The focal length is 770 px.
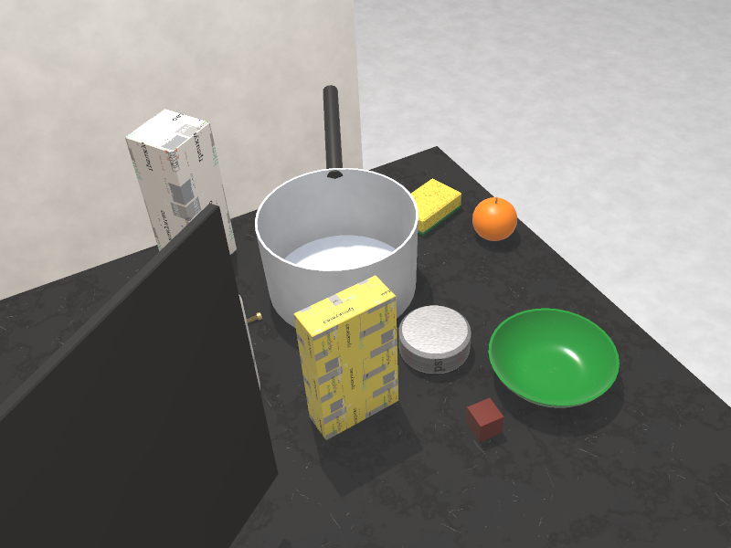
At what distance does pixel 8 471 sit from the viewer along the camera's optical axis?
405 mm

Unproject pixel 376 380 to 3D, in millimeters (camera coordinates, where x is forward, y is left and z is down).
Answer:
(827, -11, 114)

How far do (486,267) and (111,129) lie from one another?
67.5cm

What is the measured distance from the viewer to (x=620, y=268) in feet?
6.884

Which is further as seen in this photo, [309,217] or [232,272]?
[309,217]

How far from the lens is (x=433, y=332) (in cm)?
90.3

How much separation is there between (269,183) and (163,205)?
1.786ft

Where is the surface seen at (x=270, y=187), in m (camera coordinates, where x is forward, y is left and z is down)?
(1.515, 0.186, -0.169)

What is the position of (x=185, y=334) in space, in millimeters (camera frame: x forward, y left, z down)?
(519, 121, 41)

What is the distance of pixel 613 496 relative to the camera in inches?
30.62

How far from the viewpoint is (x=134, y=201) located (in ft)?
4.542

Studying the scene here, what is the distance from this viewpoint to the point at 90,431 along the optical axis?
17.99 inches

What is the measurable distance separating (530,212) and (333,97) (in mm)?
1306

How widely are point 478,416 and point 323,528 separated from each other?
0.198m

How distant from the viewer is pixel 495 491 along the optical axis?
787mm

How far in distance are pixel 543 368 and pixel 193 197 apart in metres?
0.472

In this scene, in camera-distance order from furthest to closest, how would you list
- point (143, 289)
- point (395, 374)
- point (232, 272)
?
point (395, 374), point (232, 272), point (143, 289)

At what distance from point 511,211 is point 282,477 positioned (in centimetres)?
47.0

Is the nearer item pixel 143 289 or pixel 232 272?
pixel 143 289

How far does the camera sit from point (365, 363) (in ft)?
2.621

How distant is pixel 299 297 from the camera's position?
0.917 metres

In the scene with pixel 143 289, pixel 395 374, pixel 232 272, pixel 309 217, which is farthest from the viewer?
pixel 309 217

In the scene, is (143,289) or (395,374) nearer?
(143,289)
